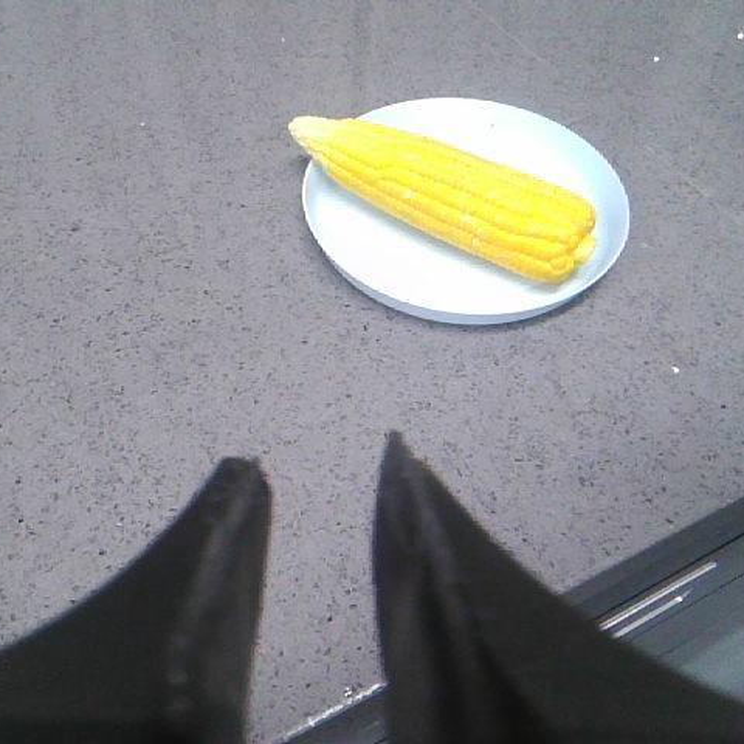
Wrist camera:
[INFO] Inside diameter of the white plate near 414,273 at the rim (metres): 0.174
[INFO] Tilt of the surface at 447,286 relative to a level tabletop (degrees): 3
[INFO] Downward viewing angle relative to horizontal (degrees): 54
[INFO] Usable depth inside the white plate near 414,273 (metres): 0.016
